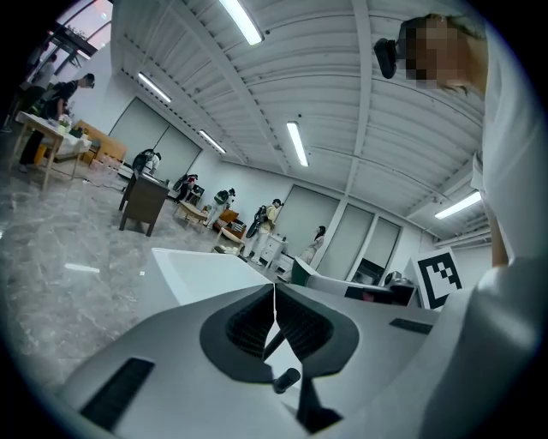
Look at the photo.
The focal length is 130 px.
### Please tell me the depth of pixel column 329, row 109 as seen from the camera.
approximately 5.0 feet

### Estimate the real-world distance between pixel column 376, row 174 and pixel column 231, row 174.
approximately 16.2 feet

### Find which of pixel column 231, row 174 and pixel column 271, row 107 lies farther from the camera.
pixel column 231, row 174

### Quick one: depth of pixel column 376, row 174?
approximately 7.3 feet

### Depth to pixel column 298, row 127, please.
approximately 6.1 feet

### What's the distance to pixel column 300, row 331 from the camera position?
approximately 0.3 feet

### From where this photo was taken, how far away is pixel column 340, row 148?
approximately 7.2 feet

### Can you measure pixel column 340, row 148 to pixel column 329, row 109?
approximately 2.8 feet

